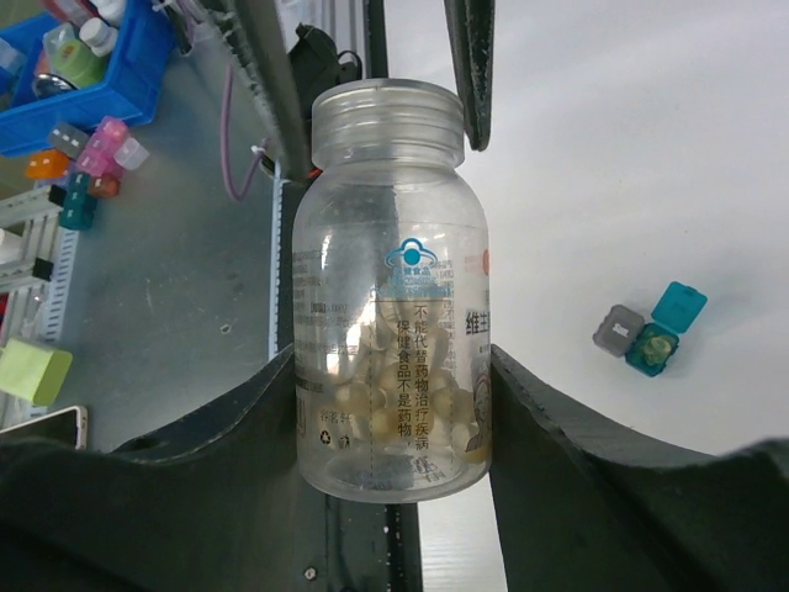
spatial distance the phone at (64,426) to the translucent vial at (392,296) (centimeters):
64.6
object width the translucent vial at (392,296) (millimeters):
47
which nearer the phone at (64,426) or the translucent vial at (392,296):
translucent vial
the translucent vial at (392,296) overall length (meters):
0.097
